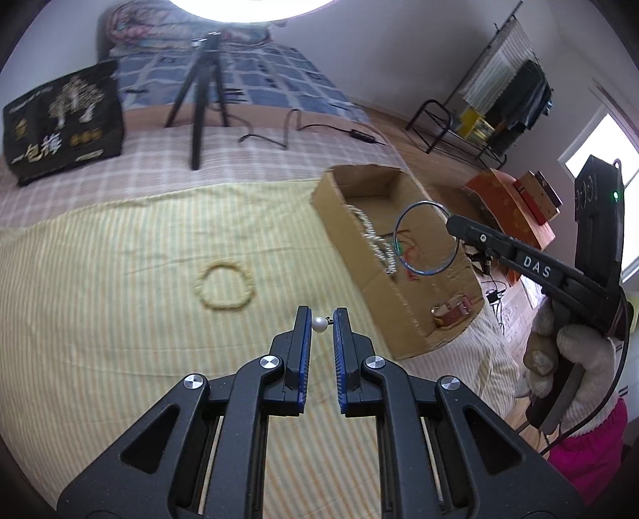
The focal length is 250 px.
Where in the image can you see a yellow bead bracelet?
(224, 286)

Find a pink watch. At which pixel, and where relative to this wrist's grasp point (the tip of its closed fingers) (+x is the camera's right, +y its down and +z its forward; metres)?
(451, 313), offset (0.169, 0.045, 0.147)

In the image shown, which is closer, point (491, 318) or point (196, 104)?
point (196, 104)

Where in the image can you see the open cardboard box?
[403,295]

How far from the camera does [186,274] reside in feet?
0.743

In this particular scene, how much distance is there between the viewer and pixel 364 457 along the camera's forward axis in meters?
0.188

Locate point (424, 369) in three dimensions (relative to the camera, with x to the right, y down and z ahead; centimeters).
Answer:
(13.5, 15.3, 27.2)

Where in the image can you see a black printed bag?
(60, 123)

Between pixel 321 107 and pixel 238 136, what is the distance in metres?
0.349

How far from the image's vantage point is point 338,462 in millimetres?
178

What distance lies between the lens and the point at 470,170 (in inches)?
80.36

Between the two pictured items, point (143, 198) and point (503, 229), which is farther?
point (503, 229)

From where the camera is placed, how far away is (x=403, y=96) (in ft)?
5.673

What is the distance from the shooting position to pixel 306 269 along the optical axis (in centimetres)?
28.8

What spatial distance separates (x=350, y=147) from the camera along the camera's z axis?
499 mm

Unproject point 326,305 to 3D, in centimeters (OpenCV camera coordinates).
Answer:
(0.7, 6.0, 27.3)

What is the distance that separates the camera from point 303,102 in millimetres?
597

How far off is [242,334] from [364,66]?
190.9cm

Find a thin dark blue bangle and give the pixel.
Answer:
[425,238]

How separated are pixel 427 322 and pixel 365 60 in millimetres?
1828

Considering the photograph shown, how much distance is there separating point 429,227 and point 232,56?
0.956m

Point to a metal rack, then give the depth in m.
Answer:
[437, 139], 1.583 m
